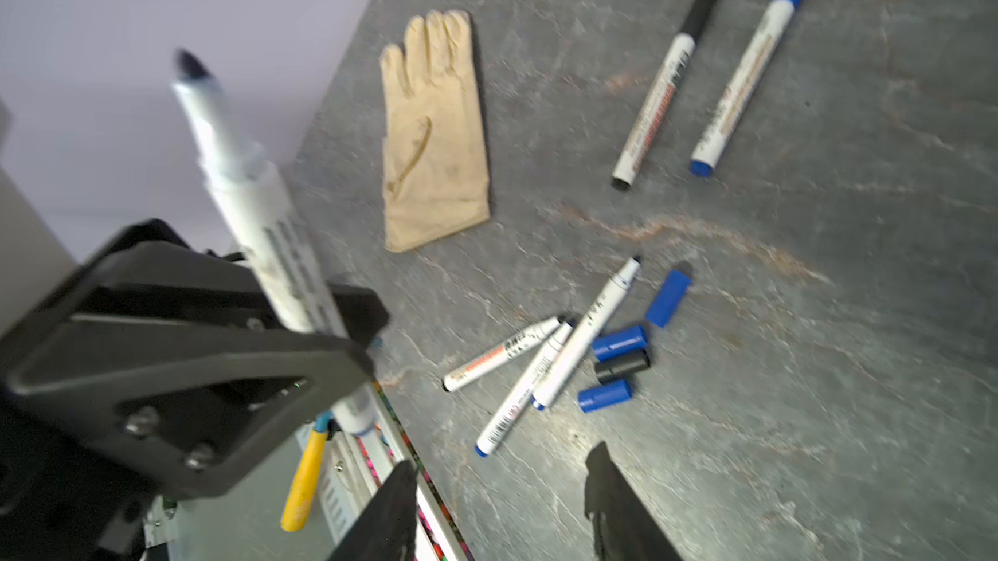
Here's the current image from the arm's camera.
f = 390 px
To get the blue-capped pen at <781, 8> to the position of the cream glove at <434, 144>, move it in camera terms 23.5 centimeters to the left, 2.7 centimeters down and 16.7 centimeters forward.
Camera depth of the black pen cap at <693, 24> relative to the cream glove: closer.
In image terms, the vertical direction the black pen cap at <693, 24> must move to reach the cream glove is down.
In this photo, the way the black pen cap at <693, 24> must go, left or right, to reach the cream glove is left.
